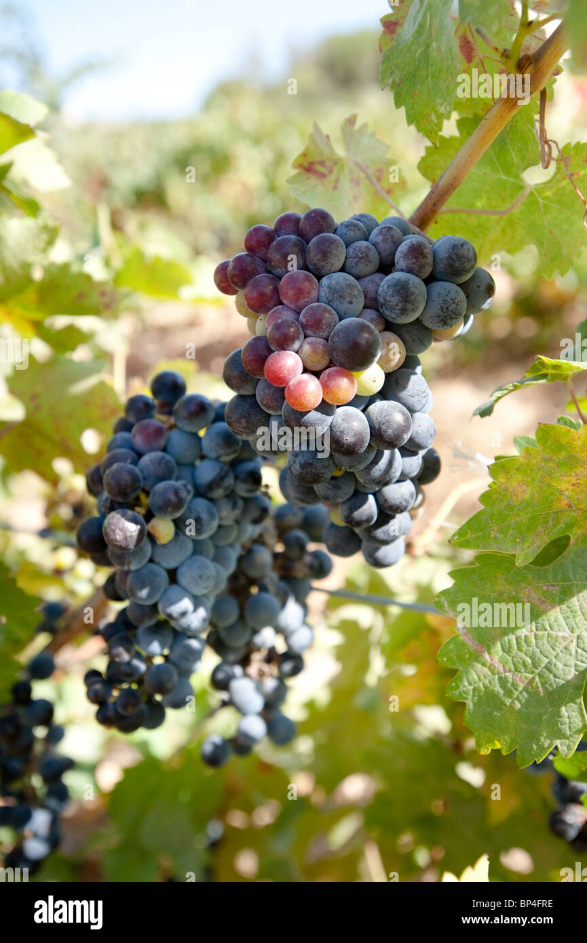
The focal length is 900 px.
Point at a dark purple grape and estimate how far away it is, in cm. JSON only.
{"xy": [354, 344], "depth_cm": 24.1}
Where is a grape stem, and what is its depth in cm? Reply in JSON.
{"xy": [489, 129], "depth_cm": 25.6}
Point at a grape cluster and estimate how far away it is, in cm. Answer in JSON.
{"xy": [165, 543], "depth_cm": 30.0}
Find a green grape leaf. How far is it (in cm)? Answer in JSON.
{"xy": [345, 173], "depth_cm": 30.9}
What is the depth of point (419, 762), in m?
0.419
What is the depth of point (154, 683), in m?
0.307
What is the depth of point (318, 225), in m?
0.257
